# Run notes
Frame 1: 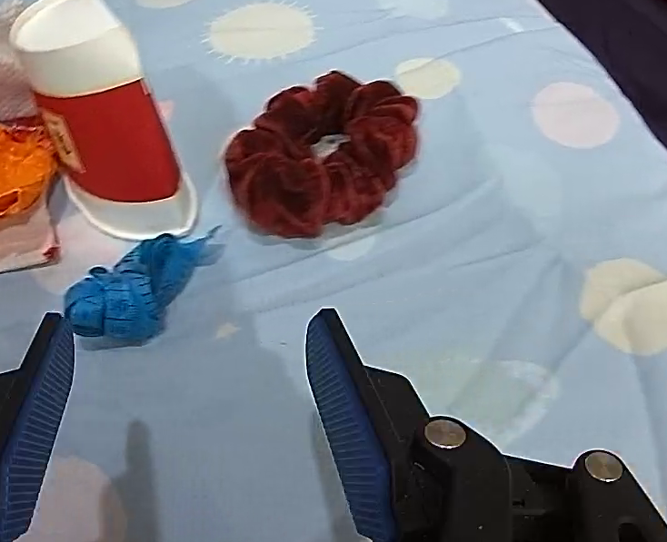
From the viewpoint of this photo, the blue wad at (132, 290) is 176 millimetres away.
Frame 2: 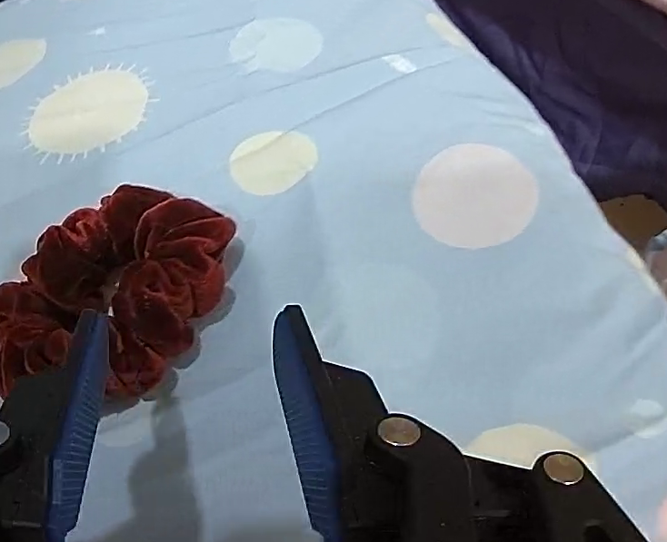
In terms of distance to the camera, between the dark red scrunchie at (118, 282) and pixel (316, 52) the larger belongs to pixel (316, 52).
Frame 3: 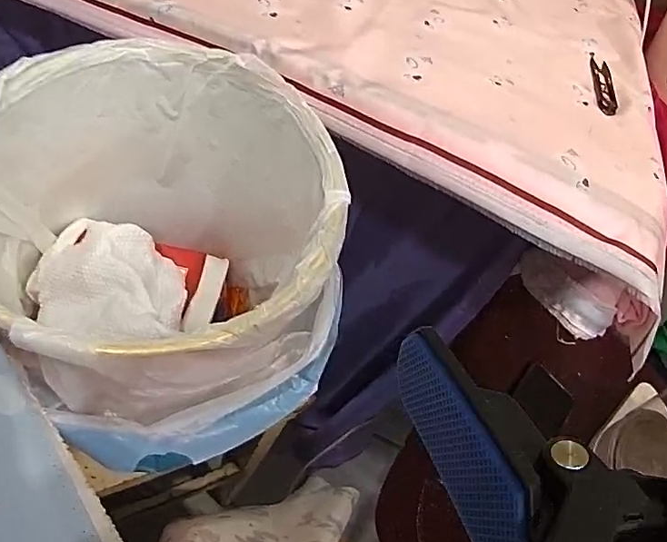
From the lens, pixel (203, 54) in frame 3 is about 367 millimetres away.
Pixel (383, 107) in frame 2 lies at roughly 228 millimetres from the camera.
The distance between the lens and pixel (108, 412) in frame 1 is 172 millimetres.
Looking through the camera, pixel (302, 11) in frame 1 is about 307 millimetres away.
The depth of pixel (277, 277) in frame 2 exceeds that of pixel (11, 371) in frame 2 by 42 millimetres.
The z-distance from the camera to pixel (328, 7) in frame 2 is 274 millimetres.
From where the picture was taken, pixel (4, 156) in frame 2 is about 223 millimetres away.
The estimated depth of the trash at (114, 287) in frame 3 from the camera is 372 millimetres.
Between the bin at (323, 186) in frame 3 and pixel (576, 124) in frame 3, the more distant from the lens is pixel (576, 124) in frame 3.
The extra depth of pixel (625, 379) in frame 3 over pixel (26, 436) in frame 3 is 438 millimetres.
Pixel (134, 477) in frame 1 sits 161 millimetres from the camera.
